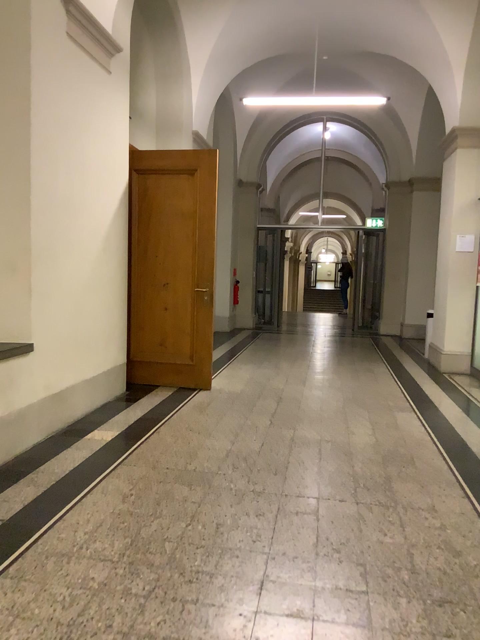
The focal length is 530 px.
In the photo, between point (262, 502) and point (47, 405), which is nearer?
point (262, 502)

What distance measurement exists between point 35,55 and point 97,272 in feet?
5.52

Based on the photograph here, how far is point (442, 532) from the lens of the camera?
2500 millimetres

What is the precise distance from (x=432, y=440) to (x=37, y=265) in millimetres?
2998

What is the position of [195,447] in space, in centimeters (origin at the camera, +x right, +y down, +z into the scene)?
(-29, 90, 354)

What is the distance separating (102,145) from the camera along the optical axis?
4.43 metres

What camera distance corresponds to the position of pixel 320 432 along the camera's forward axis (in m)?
3.94

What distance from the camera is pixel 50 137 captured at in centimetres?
355

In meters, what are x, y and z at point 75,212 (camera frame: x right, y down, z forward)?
(-1.22, -0.75, 3.96)

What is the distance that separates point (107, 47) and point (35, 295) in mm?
2256

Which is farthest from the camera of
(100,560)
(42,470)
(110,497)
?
(42,470)

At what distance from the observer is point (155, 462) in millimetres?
3246

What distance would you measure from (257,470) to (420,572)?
120 centimetres

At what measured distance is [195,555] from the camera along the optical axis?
2.22m

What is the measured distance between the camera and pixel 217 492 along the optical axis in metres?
2.84

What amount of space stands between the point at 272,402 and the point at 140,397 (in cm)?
119

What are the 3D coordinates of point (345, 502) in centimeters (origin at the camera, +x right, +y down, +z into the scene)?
(55, 99, 278)

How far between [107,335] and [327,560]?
119 inches

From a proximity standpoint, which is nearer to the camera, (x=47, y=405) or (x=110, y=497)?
(x=110, y=497)

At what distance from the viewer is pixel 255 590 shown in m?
2.00

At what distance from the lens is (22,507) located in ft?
8.49

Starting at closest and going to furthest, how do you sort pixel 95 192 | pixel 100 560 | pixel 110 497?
pixel 100 560
pixel 110 497
pixel 95 192
